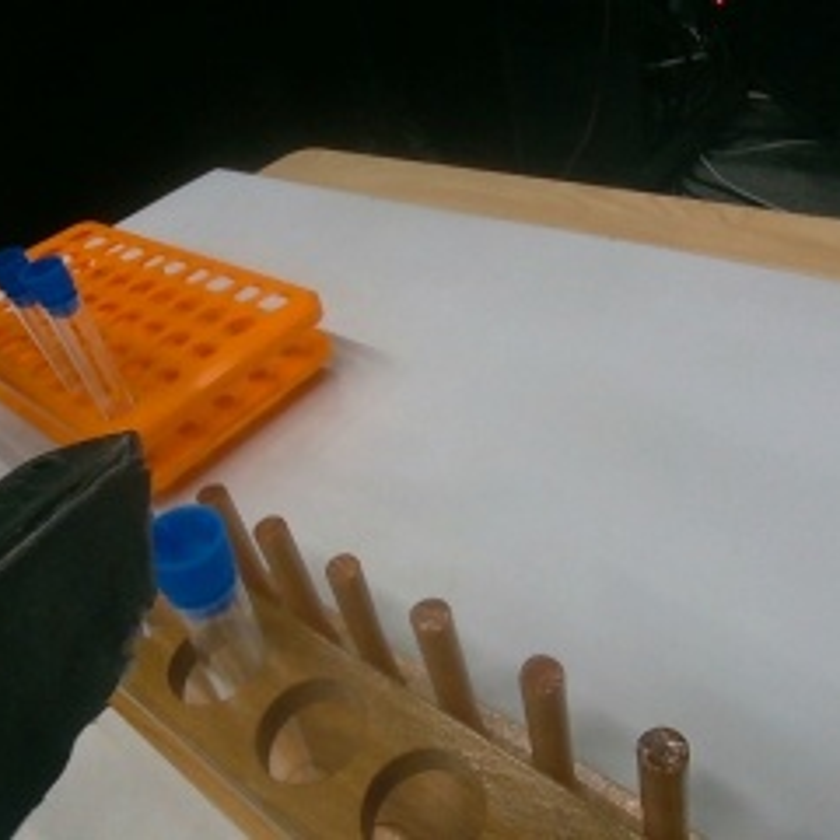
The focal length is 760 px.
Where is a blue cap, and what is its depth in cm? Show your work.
Pixel: (194, 551)
Edge pixels: (196, 505), (196, 614)
Span in the image = 614 - 505 = 109 px
Actual span ~ 2.1 cm
Depth = focal length * actual span / span in the image = 760 * 2.1 / 109 = 14.6 cm
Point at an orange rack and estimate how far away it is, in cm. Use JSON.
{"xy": [215, 341], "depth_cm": 35.6}
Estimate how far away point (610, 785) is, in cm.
20.0
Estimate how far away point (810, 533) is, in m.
0.27
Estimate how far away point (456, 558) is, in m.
0.29
